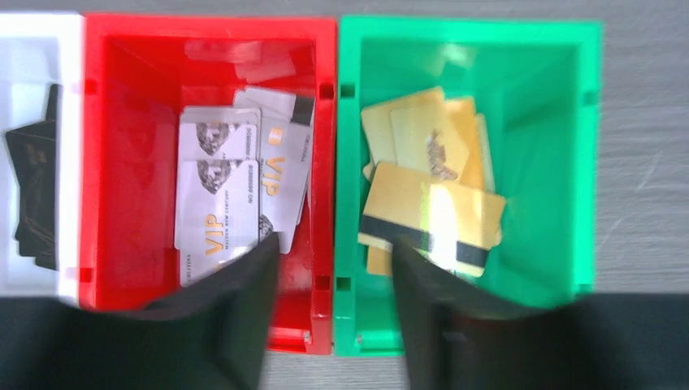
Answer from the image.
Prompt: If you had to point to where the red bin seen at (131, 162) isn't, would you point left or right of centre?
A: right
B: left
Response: A

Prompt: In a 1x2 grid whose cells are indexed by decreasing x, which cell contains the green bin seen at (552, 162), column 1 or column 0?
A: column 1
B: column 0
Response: B

